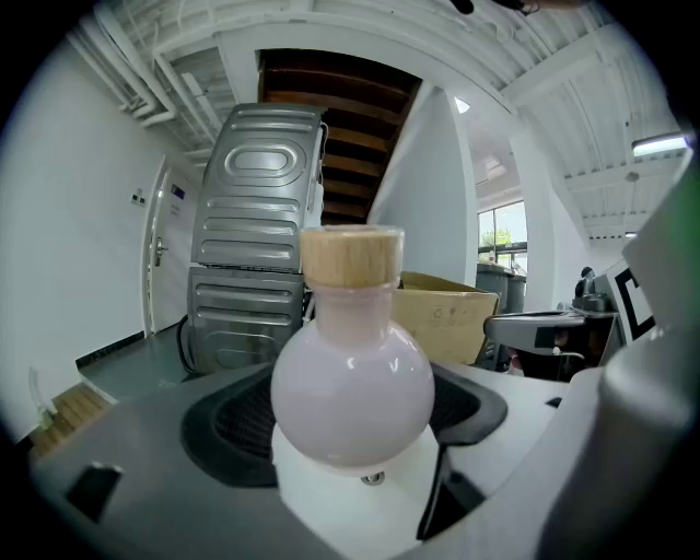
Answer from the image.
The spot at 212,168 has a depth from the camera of 0.498 m.
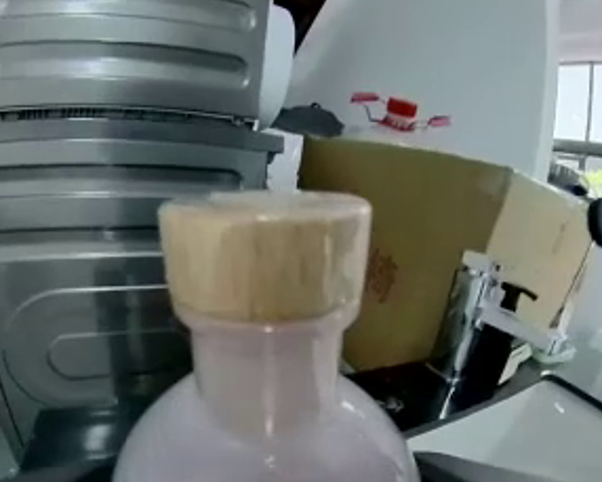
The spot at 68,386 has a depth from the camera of 0.433 m.
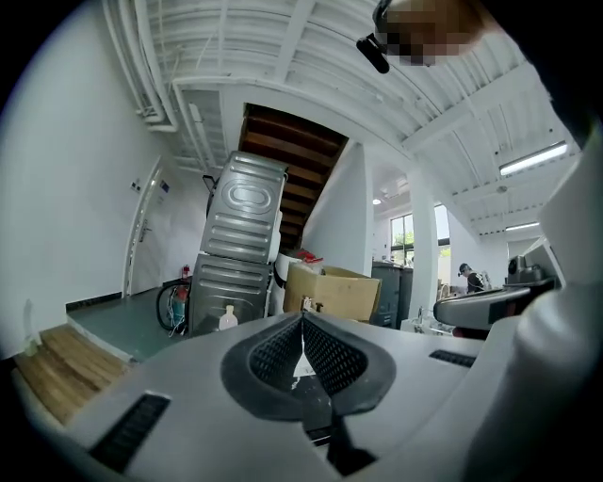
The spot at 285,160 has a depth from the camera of 1.772 m.
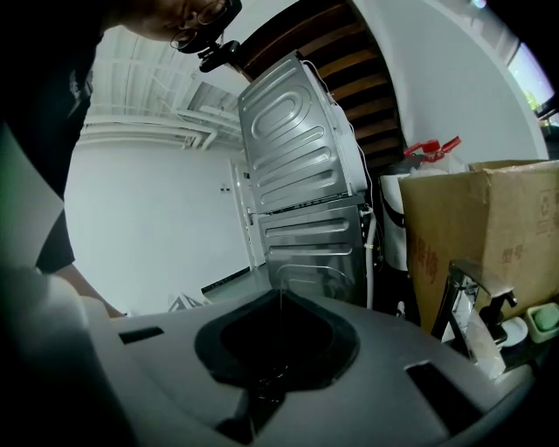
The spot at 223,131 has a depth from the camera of 1.705 m.
